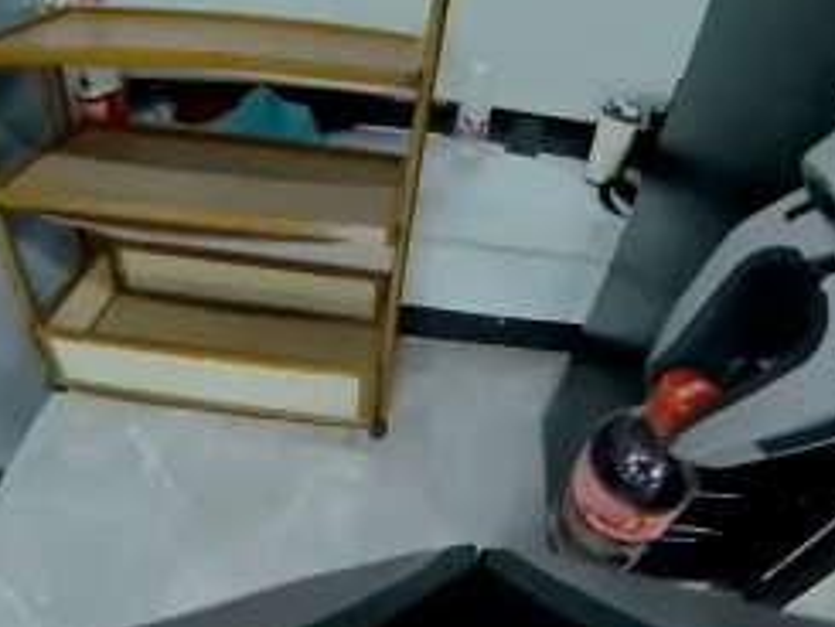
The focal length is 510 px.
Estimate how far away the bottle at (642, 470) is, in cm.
25.1
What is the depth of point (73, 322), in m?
0.908
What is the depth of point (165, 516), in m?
0.777
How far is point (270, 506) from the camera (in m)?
0.839
